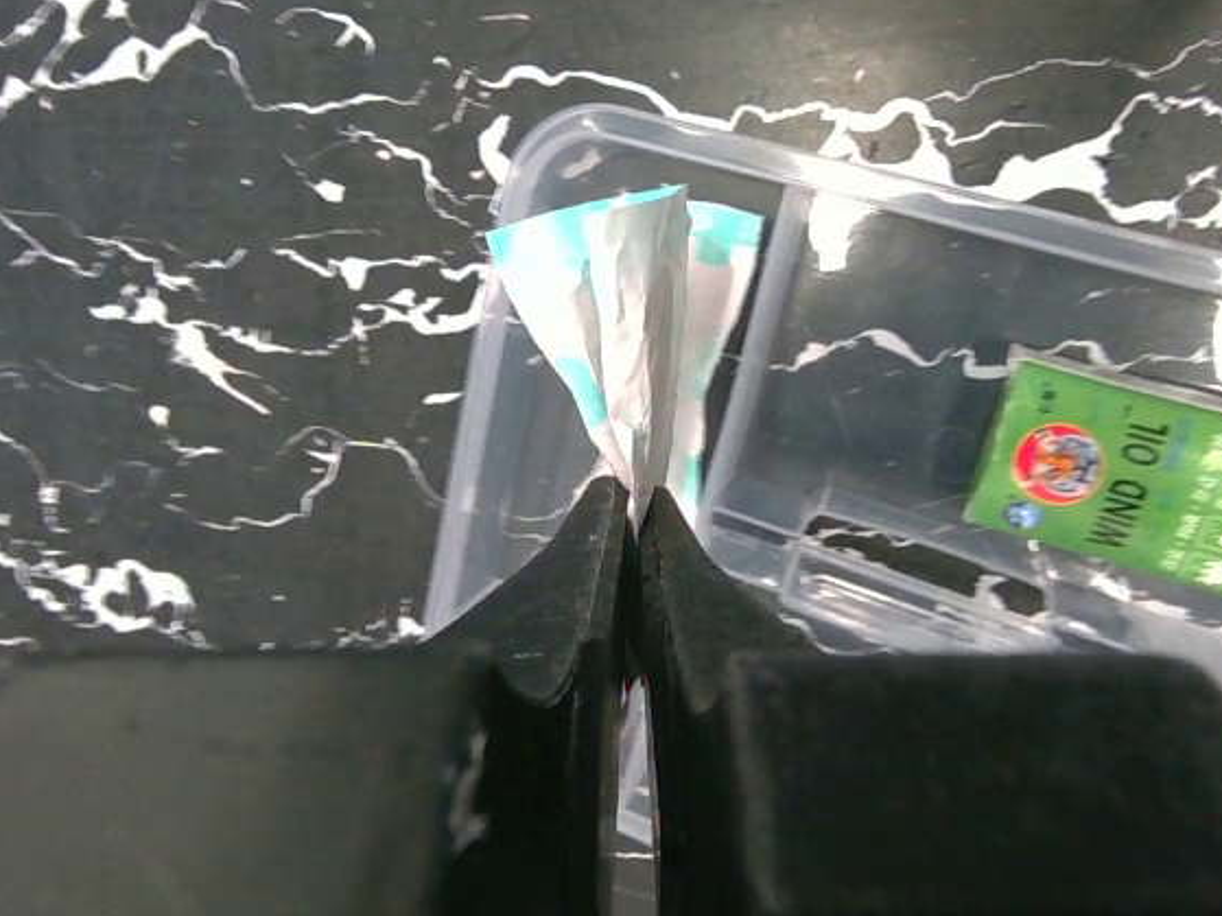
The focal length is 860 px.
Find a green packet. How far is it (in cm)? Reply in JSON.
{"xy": [1201, 490], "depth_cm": 14.7}
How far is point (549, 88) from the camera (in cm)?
19.3
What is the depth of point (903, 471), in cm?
18.6
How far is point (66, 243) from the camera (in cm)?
24.5
